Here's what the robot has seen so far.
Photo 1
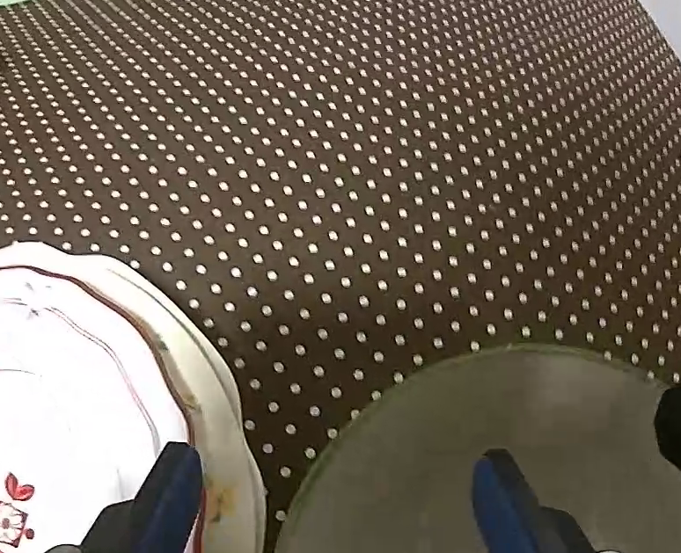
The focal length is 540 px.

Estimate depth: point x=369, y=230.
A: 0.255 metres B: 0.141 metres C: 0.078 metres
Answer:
A
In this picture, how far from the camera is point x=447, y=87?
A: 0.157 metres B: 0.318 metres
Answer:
B
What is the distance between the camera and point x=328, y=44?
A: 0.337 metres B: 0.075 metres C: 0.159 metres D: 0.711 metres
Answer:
A
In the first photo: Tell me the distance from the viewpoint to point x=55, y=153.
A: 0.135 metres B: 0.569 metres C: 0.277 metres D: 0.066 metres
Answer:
C
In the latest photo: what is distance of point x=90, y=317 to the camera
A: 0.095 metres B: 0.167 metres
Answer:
B
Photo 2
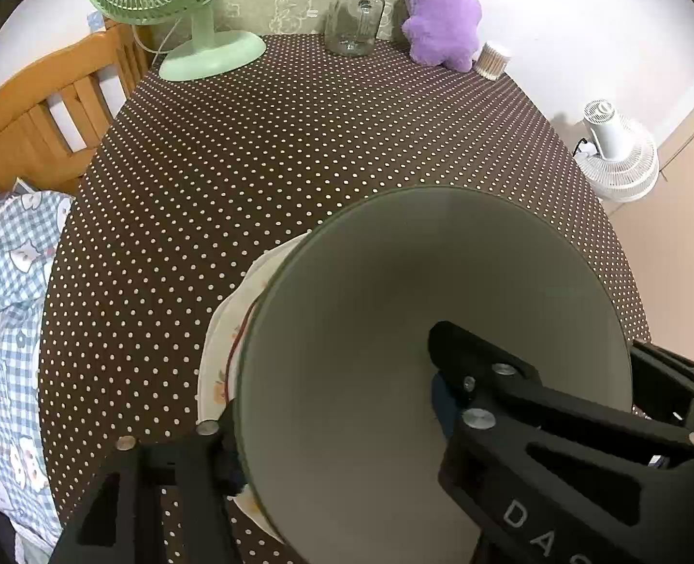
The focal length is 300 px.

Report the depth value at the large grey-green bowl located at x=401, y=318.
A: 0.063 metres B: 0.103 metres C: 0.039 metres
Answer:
B
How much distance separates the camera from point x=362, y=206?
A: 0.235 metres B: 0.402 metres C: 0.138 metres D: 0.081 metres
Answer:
D
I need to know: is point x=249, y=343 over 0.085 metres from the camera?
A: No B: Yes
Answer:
A
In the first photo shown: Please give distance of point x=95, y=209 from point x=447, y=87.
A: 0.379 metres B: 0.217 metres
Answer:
B
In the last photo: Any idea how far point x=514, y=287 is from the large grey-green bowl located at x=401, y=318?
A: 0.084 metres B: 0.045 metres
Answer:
B
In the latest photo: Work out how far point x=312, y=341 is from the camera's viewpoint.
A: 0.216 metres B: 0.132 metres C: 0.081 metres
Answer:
C
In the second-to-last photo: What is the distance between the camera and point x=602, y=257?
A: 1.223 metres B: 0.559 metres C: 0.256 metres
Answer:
C
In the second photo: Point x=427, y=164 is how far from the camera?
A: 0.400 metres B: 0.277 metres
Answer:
B
